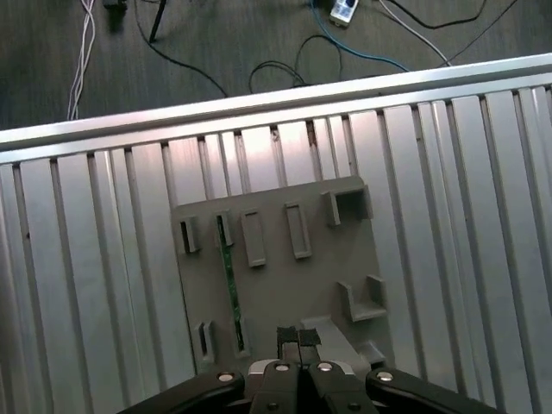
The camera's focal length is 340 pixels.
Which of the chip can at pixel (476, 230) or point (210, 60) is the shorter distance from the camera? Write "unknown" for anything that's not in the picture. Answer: unknown
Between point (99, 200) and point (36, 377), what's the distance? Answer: 196 mm
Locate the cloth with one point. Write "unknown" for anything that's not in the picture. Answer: unknown
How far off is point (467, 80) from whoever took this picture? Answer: 384 mm
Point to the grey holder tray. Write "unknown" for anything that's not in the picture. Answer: (276, 285)
